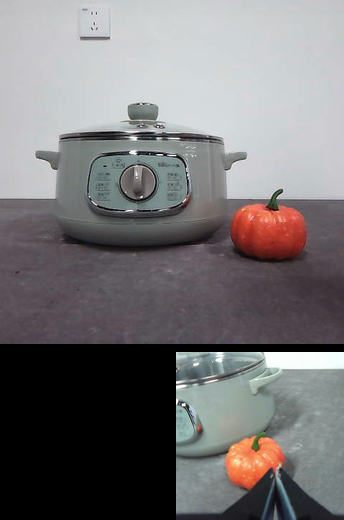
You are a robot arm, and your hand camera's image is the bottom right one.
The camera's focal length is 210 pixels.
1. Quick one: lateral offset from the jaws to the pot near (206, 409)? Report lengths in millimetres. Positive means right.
-102
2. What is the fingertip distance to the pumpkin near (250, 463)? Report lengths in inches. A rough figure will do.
6
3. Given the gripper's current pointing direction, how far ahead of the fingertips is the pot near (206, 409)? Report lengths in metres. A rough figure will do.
0.19
